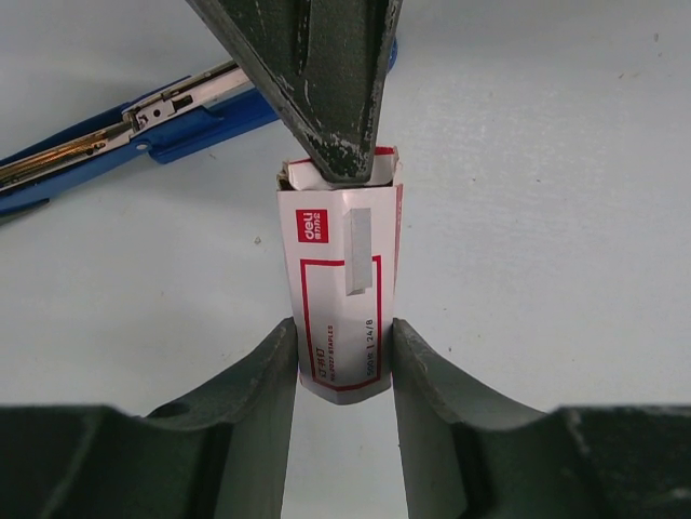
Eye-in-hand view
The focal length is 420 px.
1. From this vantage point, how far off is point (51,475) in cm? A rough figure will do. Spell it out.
Three centimetres.
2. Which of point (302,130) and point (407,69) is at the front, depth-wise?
Point (302,130).
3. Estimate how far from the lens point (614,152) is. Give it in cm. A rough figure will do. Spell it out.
Twenty-two centimetres.
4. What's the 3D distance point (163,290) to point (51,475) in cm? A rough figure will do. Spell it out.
Twenty-four centimetres.
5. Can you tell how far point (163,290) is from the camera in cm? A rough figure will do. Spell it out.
Twenty-six centimetres.
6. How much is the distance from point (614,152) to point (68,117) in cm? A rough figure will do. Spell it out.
Thirty-two centimetres.
